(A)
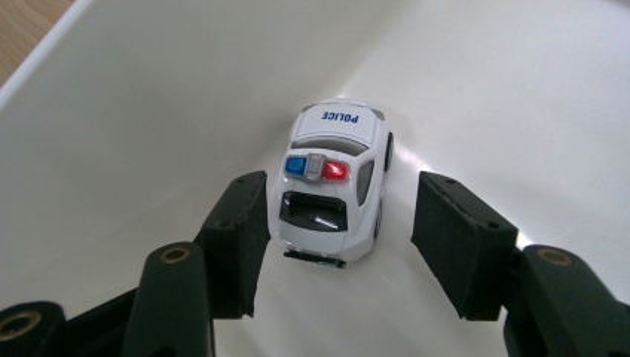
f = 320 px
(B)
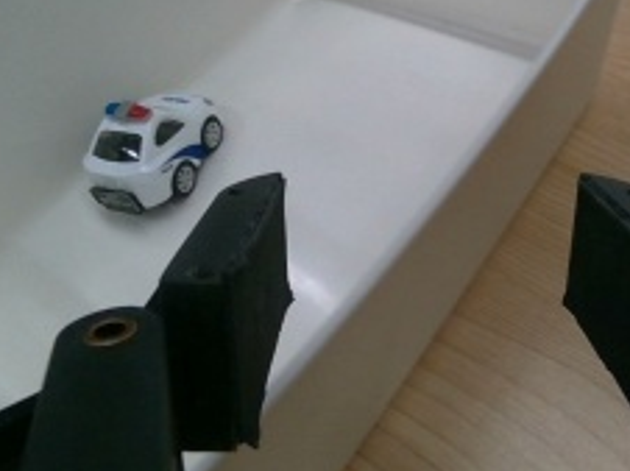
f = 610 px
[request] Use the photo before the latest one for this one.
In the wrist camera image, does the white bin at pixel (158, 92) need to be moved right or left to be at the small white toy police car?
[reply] Right
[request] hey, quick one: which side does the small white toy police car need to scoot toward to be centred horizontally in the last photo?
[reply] Right
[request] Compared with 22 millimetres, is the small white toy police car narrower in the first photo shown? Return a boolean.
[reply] False
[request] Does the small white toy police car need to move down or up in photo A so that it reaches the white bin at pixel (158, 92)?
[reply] Up
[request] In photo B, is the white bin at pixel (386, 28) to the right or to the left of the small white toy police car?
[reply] Right
